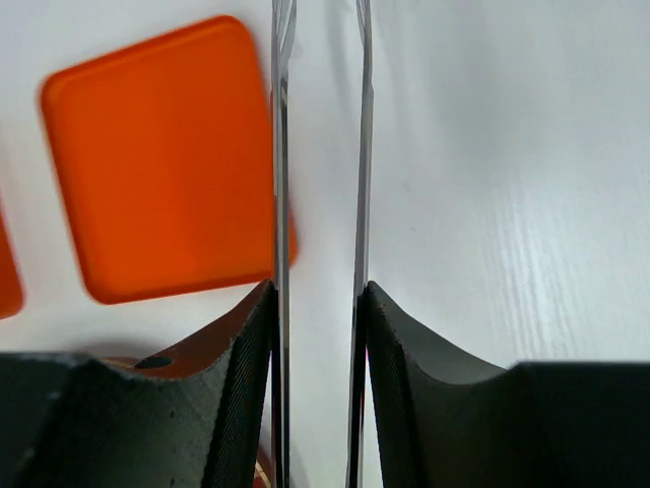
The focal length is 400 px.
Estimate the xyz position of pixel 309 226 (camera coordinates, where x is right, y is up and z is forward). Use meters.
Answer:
(-0.012, 0.012, 0.289)

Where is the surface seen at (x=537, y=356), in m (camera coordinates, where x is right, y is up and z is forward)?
(0.141, -0.075, 0.264)

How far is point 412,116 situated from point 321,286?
134 mm

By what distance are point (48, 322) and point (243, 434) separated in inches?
13.95

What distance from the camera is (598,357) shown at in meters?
0.256

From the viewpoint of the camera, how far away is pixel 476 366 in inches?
2.97

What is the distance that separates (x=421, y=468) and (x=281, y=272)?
233 millimetres

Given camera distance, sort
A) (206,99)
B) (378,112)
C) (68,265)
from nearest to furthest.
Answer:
(378,112) → (206,99) → (68,265)

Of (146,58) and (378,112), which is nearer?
(378,112)

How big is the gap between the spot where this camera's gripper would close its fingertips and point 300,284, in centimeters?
14.8

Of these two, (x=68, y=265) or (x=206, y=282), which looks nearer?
(x=206, y=282)

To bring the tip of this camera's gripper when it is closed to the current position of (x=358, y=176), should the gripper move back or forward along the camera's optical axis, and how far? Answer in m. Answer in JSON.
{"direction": "forward", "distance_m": 0.127}

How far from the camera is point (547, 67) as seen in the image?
0.795 feet

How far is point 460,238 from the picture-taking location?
0.266 m

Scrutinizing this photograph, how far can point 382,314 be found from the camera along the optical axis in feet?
0.359

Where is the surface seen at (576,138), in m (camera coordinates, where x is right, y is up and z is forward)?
(0.155, 0.065, 0.244)

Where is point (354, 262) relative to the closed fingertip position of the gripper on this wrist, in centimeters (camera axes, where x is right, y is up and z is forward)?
(2.3, 0.4, 13.4)

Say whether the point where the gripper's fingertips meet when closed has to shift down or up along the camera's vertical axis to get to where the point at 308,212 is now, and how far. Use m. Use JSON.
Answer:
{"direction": "up", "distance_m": 0.040}

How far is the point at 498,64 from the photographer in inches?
9.77

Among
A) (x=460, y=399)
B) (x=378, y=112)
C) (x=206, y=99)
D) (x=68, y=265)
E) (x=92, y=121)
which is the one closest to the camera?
(x=460, y=399)

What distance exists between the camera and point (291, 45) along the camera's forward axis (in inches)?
10.85

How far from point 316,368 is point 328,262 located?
3.23 inches

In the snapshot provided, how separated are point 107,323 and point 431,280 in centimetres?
27.2

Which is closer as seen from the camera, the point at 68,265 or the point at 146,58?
the point at 146,58

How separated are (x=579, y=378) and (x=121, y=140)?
348 millimetres

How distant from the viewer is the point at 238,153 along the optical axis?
0.293 meters

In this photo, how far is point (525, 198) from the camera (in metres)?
0.254
